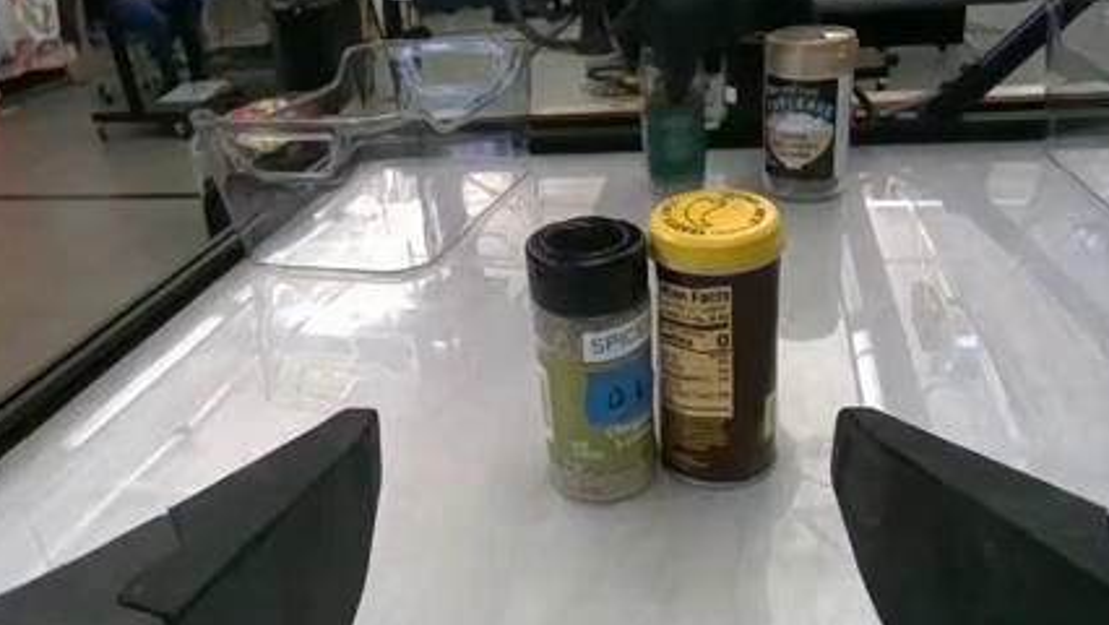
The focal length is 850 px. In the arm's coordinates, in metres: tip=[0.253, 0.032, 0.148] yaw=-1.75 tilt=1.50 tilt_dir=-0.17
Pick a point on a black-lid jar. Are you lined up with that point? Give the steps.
Black-lid jar: at (600, 360)
Spot straight below the gripper: below the image
Error right in the image ~ 0.007 m
Error up in the image ~ 0.177 m
Image right, in the arm's axes = (cos(yaw), sin(yaw)) = (cos(-1.75), sin(-1.75)) = (-0.178, -0.984)
Image up, in the arm's axes = (-sin(yaw), cos(yaw)) = (0.984, -0.178)
Move = error right * image right + error up * image up = 0.007 * (-0.178, -0.984) + 0.177 * (0.984, -0.178) = (0.173, -0.038) m
Target = tip + move = (0.253, 0.032) + (0.173, -0.038) = (0.426, -0.006) m
Length of the move = sqrt(0.173**2 + (-0.038)**2) = 0.177 m
Lined up (within 0.02 m)? 0.177 >= 0.02, so no
